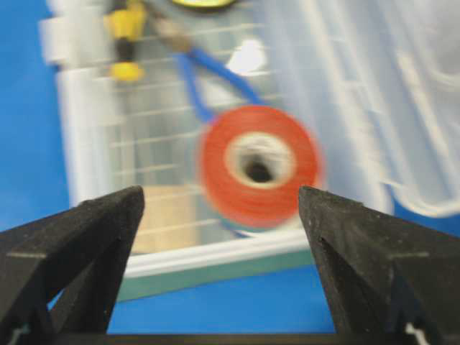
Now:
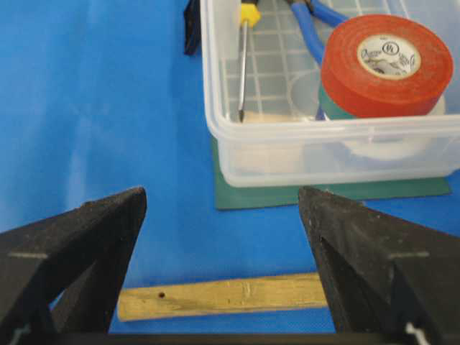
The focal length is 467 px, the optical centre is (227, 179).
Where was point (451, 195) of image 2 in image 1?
hidden
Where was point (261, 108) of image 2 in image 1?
[148, 182]
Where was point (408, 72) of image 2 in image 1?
[281, 175]
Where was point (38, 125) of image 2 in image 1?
out of view
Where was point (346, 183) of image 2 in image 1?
[237, 259]
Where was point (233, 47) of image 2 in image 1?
[113, 113]
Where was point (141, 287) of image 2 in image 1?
out of view
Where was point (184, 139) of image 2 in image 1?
hidden
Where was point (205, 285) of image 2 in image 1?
out of view
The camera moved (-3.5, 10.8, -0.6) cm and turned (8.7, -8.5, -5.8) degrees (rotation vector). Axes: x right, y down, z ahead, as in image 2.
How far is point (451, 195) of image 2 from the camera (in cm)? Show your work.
In image 1: hidden, so can't triangulate
Estimated depth ≈ 32.0 cm
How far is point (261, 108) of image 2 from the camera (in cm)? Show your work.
In image 1: (148, 182)
Lens distortion: small
Without the rotation = (148, 182) rotated by (-8.7, 8.5, 5.8) degrees = (214, 248)
Shift in y = 248 - 108 = 140 px
Pixels from centre = 248 - 179 = 69 px
Depth = (focal length × move down - pixels from centre × move ahead) / shift = (467 × 10.8 - 69 × (-0.6)) / 140 = (5043.6 - (-41.4)) / 140 = 5085 / 140 = 36.3 cm
